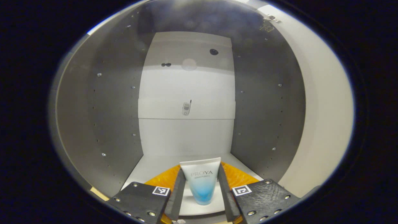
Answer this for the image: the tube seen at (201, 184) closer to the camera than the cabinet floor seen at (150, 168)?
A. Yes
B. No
A. Yes
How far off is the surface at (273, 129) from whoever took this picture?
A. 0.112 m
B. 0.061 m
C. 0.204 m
C. 0.204 m
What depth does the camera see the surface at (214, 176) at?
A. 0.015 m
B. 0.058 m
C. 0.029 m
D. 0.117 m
D. 0.117 m
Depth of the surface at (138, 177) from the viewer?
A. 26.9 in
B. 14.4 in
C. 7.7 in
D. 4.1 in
C. 7.7 in
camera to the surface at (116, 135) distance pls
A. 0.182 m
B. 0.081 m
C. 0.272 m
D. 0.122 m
A. 0.182 m
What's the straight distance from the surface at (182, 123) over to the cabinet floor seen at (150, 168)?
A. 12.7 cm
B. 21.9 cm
B. 21.9 cm
